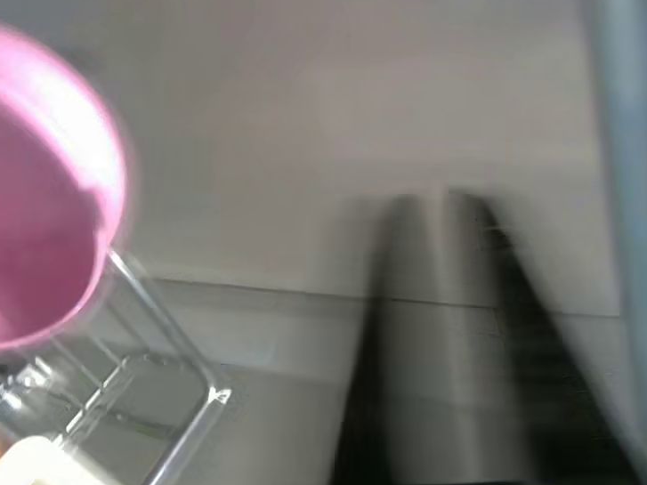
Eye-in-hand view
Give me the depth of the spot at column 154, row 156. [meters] 0.391 m
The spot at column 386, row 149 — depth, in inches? 12.0 in
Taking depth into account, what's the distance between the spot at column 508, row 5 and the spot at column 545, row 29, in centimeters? 1.8 cm
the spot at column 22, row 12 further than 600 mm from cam no
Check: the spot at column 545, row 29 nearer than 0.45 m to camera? yes
